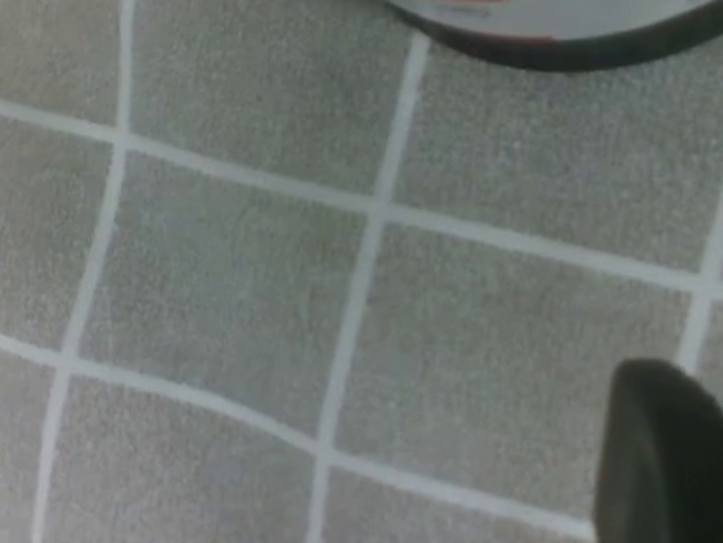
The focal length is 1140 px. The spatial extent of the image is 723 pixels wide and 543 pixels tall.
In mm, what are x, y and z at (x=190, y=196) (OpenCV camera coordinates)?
(-28, -12, 189)

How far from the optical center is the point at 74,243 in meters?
0.195

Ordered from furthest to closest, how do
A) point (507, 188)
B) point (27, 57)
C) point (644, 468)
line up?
point (27, 57) → point (507, 188) → point (644, 468)

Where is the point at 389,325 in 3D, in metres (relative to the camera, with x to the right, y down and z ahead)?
(0.004, 0.008, 0.180)

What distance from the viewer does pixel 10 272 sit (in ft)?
0.653

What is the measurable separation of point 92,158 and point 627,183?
88 millimetres

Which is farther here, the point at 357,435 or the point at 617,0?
the point at 357,435

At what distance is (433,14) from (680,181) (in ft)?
0.171

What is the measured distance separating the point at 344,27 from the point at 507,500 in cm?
7.7

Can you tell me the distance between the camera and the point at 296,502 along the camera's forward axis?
0.186 meters

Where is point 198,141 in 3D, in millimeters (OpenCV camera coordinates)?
(-27, -22, 188)

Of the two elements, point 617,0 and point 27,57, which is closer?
point 617,0

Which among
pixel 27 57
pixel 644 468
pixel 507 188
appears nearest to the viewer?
pixel 644 468

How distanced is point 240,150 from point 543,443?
66 mm

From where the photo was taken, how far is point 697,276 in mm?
167

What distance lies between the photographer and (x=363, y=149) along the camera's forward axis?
0.590 ft

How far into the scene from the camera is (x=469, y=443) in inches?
6.98

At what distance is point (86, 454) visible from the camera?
0.196 metres

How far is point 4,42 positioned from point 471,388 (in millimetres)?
100

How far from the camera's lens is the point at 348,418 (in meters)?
0.182

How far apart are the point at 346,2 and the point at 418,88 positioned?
0.71 inches

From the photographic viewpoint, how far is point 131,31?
0.190 m
